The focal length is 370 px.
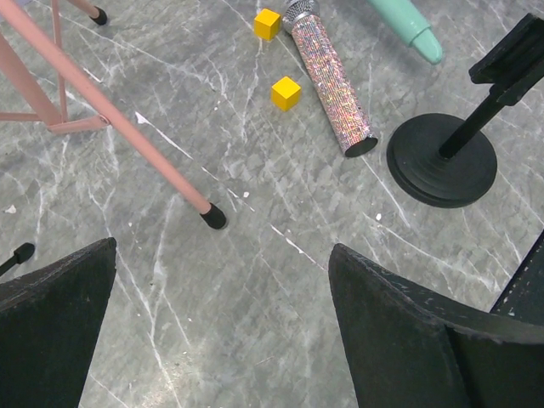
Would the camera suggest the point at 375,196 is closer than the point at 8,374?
No

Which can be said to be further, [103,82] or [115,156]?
[103,82]

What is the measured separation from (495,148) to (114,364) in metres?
0.468

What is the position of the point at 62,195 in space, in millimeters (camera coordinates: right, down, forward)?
(-233, -10, 386)

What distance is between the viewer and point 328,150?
431 millimetres

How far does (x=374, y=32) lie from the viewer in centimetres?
51.2

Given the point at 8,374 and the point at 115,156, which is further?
the point at 115,156

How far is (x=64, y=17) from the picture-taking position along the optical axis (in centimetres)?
49.6

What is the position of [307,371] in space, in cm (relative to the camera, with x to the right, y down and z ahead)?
(3.1, 15.1, 33.4)

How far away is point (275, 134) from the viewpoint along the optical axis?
43.5cm

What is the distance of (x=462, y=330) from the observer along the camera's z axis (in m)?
0.068

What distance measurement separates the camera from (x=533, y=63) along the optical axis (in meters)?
0.257

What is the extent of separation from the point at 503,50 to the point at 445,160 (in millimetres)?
171

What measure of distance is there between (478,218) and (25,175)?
502 millimetres

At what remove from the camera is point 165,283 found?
356 mm

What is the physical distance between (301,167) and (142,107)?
208mm

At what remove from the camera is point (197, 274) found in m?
0.362
